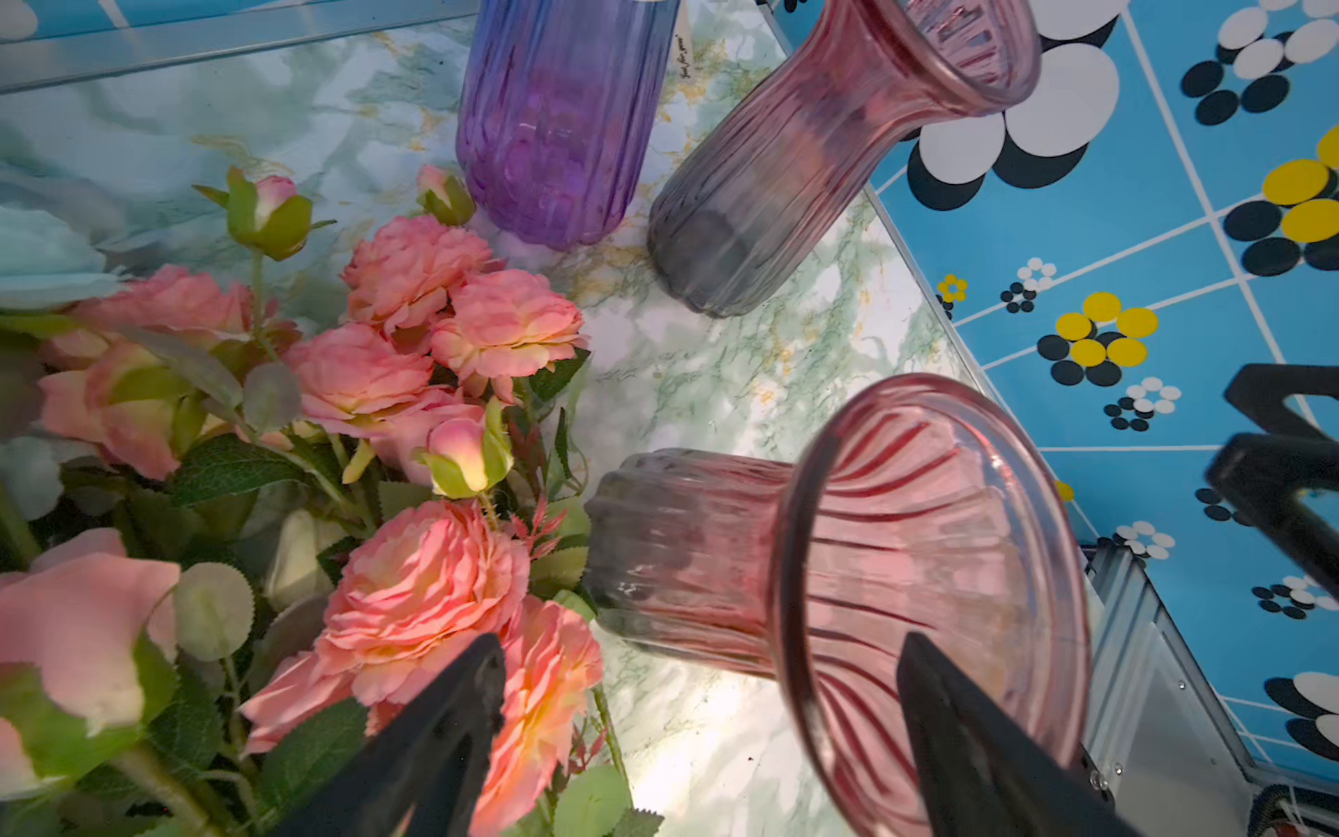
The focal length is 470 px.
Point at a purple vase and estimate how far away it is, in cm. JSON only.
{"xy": [565, 74], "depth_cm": 20.4}
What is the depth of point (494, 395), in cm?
23.5
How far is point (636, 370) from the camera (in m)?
0.322
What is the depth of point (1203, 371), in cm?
41.3
